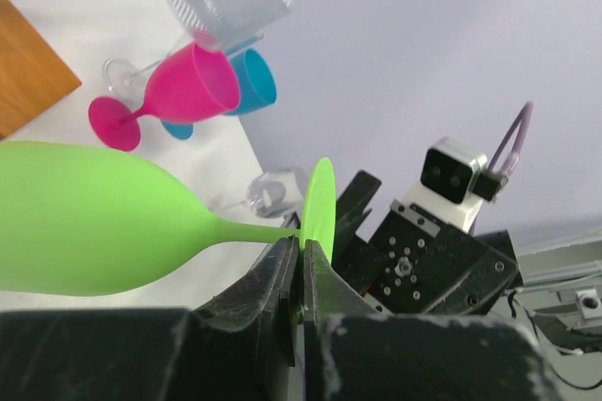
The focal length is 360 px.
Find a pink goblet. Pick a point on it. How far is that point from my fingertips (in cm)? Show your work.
Where the fingertips would meet: at (301, 244), depth ≈ 14.9 cm
Pink goblet: at (191, 93), depth ≈ 38.5 cm
Forward = object depth − fingertip depth = 38.5 − 14.9 = 23.6 cm
Right of the fingertips ≈ -12.5 cm
Down from the fingertips ≈ -13.5 cm
Total distance = √(forward² + right² + down²) = √(23.6² + (-12.5)² + (-13.5)²) = 29.9 cm
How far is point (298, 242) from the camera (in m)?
0.14
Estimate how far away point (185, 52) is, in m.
0.38
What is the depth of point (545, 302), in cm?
79.5
